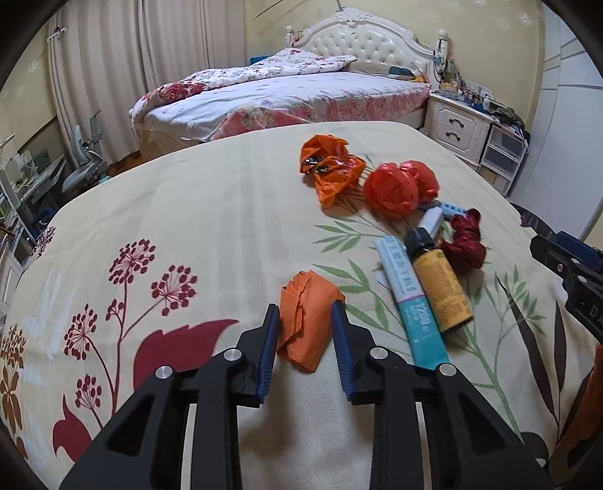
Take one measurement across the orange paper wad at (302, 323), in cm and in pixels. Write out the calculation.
Physical size ≈ 5.2 cm
Edge pixels: (288, 362), (320, 275)
Apparent size = √((320 - 288)² + (362 - 275)²) = 93 px
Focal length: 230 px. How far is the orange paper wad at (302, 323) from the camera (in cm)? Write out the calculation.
Distance from the camera = focal length · physical size / apparent size = 230 · 5.2 / 93 = 12.9 cm
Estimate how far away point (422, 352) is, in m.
0.111
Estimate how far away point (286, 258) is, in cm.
16.6
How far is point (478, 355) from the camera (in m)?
0.107
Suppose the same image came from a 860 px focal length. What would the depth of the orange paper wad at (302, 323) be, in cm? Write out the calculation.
Distance from the camera = focal length · physical size / apparent size = 860 · 5.2 / 93 = 48.1 cm
